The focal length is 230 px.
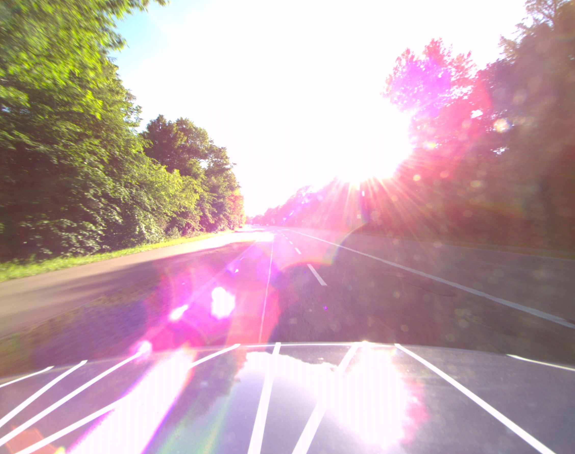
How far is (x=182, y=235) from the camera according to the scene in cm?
2417

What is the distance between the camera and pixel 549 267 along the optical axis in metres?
7.80

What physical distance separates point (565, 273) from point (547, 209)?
12327 mm

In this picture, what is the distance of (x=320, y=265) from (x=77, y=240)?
10765 millimetres

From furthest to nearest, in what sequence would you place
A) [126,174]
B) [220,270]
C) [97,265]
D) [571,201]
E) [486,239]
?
[486,239], [571,201], [126,174], [97,265], [220,270]

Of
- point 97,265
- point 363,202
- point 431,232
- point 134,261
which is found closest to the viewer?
point 97,265

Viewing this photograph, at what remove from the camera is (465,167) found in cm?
2050

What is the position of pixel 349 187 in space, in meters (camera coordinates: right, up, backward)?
(12.17, 7.85, -47.37)

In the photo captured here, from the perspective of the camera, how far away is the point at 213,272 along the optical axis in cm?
826

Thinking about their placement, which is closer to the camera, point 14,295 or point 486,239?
point 14,295

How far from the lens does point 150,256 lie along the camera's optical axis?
1163 centimetres

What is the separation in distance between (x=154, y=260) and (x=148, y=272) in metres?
3.07

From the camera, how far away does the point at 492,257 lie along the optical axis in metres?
10.2

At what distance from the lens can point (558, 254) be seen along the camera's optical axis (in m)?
11.3

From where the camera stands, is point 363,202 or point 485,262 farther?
point 363,202

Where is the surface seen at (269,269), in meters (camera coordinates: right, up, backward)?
(-0.71, -1.56, -8.59)

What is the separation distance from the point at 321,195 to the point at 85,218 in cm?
6378

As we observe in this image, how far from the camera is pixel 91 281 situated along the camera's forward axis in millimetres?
6744

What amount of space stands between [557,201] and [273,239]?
21030 millimetres

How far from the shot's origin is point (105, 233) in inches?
535

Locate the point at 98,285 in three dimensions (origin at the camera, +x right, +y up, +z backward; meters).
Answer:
(-5.33, -1.65, -6.31)

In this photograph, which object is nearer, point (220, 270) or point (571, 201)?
point (220, 270)

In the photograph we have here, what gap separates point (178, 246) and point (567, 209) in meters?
26.7
